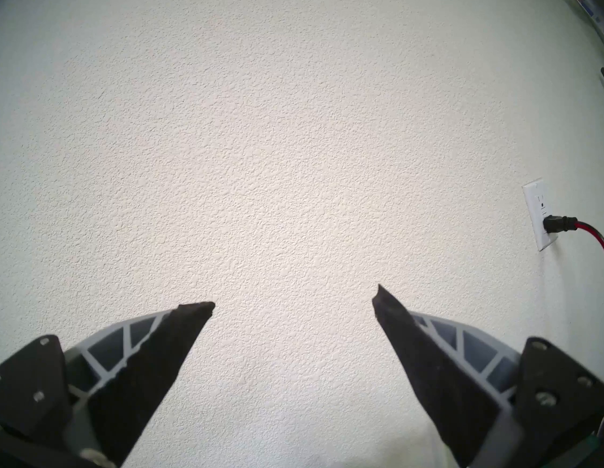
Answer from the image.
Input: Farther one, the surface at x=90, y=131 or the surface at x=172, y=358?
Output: The surface at x=90, y=131
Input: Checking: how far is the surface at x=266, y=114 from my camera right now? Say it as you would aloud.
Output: Three hundred four millimetres
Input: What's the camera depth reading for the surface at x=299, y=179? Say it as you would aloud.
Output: Three hundred five millimetres
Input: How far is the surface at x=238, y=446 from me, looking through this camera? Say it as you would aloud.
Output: Two hundred fifty-five millimetres
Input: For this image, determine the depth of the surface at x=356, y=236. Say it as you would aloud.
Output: Three hundred fourteen millimetres
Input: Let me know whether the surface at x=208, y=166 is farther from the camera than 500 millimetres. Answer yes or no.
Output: No
